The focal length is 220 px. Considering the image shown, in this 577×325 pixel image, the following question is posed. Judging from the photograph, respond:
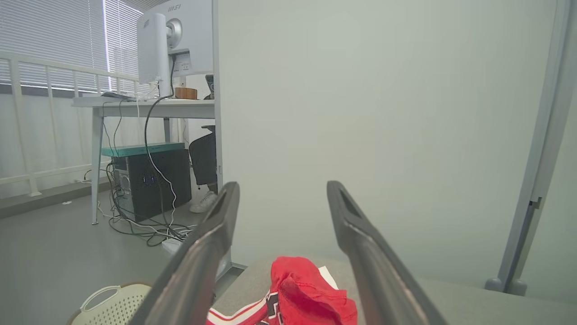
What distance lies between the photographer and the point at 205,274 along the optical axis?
0.066 m

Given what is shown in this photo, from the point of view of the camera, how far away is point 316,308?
293 mm

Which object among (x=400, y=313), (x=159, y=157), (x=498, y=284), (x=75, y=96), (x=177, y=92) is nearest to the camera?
(x=400, y=313)

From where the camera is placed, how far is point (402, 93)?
0.643 meters

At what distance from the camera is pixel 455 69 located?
0.587m

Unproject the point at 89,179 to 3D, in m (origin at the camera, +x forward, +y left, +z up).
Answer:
(2.221, 2.069, -0.057)

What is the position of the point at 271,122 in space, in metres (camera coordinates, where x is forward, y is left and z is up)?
(0.792, 0.064, 0.183)

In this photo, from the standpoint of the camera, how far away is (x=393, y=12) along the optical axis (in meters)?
0.601

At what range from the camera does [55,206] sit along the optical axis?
184.1 centimetres

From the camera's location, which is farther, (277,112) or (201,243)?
(277,112)

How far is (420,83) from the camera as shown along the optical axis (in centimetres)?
62.3

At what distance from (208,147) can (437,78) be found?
4.850ft

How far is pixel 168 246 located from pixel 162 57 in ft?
3.196

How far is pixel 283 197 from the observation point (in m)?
0.837

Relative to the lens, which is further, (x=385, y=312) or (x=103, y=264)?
(x=103, y=264)

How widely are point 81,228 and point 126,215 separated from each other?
30.1 cm

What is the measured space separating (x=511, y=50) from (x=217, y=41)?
0.890m

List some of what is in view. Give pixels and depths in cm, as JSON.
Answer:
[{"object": "computer", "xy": [149, 181], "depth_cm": 159.5}]
